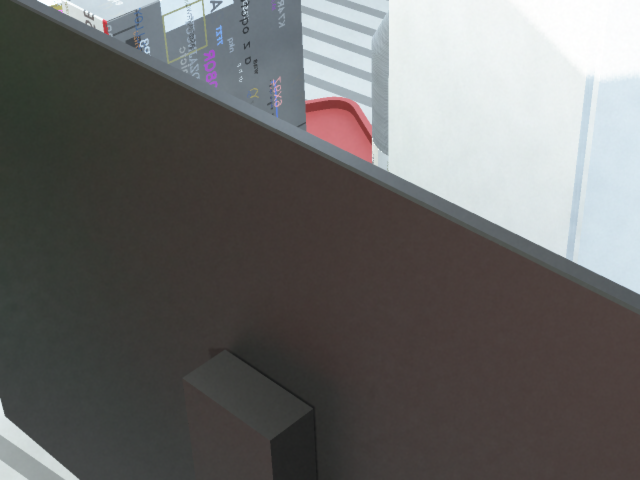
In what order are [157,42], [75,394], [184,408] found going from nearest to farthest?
[184,408] < [75,394] < [157,42]

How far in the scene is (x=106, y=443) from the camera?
0.69 meters

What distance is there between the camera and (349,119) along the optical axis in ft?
4.04

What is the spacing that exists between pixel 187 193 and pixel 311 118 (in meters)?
0.74

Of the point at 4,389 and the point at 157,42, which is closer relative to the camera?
the point at 4,389

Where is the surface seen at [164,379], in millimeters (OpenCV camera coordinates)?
(-77, 69, 599)

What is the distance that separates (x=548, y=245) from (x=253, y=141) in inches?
6.29

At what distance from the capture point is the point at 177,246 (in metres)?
0.53

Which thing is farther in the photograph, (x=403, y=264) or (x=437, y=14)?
(x=437, y=14)

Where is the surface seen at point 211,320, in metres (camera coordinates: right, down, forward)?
(-0.048, 0.036, 0.537)

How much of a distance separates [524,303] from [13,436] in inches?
23.42

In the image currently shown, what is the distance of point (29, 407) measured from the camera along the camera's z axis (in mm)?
758

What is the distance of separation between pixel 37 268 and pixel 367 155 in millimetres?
570

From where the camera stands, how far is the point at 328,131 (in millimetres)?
1213

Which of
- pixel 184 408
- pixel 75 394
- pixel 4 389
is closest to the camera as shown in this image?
pixel 184 408

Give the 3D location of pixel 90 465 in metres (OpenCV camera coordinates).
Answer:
(-0.138, 0.136, 0.727)

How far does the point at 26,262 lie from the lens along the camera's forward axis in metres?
0.66

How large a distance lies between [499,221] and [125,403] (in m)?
0.22

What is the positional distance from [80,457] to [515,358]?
1.330 ft

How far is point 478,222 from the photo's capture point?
38.8 cm

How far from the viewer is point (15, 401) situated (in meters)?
0.77

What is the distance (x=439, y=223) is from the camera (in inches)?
15.58

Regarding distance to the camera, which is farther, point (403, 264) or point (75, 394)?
point (75, 394)
